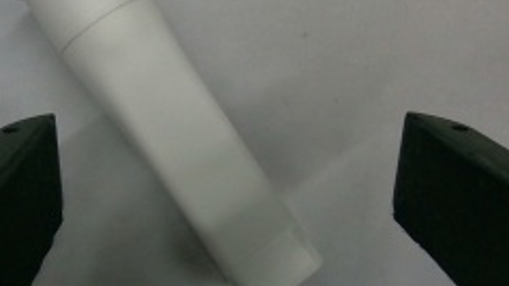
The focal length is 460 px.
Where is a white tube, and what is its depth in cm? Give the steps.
Location: (167, 118)
Endpoints: (131, 142), (206, 86)
Span in pixels = √((206 - 131)² + (142 - 86)²) = 94 px
True span ≈ 2.0 cm
Distance = focal length · true span / span in pixels = 460 · 2.0 / 94 = 9.8 cm
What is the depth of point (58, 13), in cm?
9.4
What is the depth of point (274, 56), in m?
0.121
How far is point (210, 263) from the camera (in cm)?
11.6
